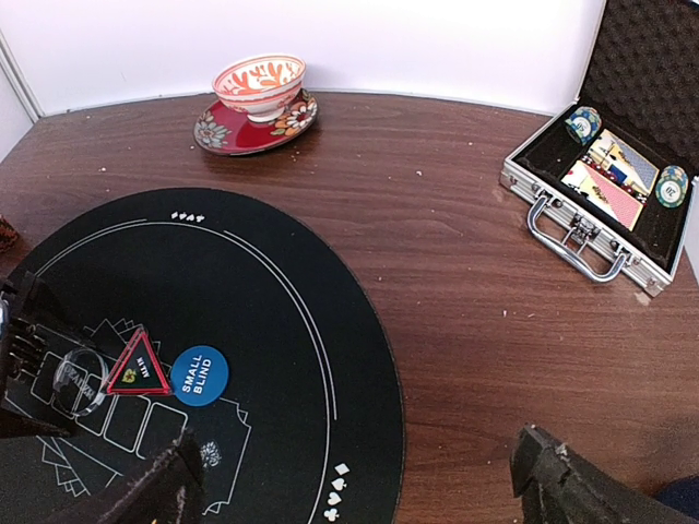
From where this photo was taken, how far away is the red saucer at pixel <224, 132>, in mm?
Approx. 424 mm
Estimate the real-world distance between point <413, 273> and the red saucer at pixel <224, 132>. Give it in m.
Approx. 0.295 m
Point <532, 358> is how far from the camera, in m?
Approx. 0.257 m
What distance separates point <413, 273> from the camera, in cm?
Approx. 30.7 cm
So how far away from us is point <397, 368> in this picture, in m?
Approx. 0.259 m
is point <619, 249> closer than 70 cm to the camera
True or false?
True
